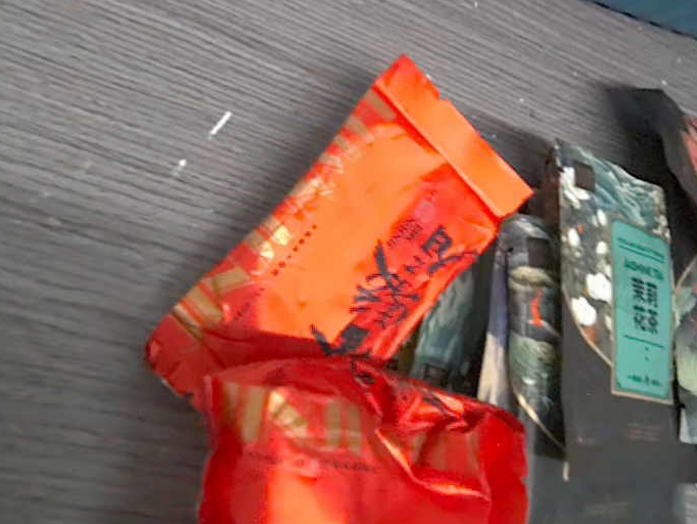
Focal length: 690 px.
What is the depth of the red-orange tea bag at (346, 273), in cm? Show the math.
Real size ≈ 4.8 cm
Opposite edges: (275, 210), (411, 332)
Size in the image = √((411 - 275)² + (332 - 210)²) = 183 px
Distance = focal length × real size / size in the image = 690 × 4.8 / 183 = 18.1 cm
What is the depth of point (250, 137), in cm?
20.2
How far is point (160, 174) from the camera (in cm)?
18.7
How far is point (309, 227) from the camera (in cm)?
18.1
